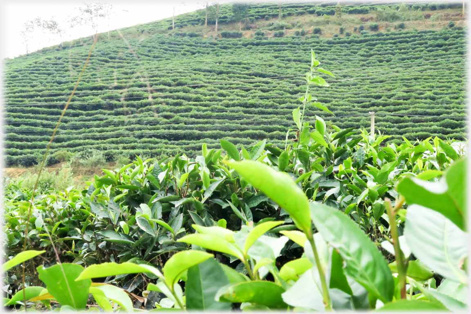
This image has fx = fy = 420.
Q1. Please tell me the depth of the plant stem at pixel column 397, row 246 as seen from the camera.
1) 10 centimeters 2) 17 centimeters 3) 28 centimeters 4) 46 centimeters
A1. 3

